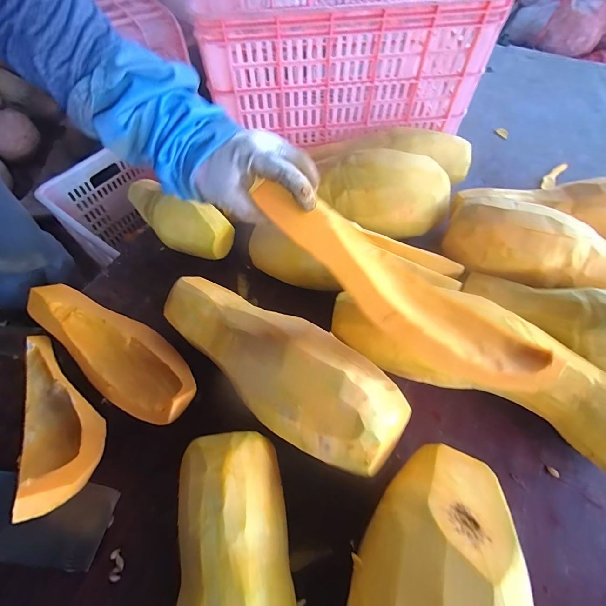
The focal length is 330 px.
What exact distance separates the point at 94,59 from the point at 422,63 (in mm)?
520

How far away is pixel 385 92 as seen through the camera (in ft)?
1.984

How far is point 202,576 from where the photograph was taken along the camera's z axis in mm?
283

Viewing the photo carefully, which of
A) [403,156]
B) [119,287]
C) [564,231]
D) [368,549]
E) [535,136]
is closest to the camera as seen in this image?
[368,549]

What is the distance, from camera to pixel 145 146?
32.5 centimetres

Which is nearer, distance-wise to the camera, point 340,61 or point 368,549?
point 368,549

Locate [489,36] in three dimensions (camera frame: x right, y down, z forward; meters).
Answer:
(0.304, -0.434, 0.538)

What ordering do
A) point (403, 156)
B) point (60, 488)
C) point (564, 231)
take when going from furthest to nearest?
point (403, 156)
point (564, 231)
point (60, 488)

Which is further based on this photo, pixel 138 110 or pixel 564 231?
pixel 564 231

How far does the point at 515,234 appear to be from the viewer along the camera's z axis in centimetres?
46.1

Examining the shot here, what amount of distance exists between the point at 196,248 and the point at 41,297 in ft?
0.824

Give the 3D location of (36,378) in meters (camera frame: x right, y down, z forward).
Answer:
(-0.382, 0.107, 0.474)

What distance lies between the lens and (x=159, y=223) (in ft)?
1.795

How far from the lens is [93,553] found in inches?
14.95

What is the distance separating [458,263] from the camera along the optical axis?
50.0 cm

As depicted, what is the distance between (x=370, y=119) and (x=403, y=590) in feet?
2.307

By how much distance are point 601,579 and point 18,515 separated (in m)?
0.603

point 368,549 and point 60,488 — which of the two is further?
point 60,488

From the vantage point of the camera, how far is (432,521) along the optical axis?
0.914 feet

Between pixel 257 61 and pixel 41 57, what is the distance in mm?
350

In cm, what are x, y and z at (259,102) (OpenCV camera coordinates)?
(-7.9, -35.9, 59.1)

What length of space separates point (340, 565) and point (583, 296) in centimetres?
43.7

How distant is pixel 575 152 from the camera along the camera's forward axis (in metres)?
0.746
